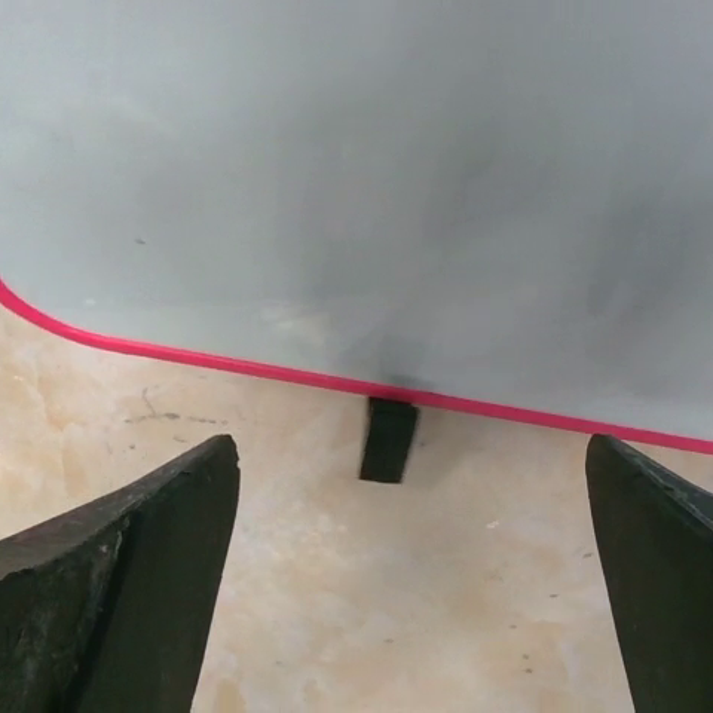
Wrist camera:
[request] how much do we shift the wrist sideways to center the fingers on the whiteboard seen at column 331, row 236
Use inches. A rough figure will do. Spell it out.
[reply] Left: one inch
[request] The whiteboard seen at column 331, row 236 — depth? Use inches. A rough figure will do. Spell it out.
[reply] Eight inches
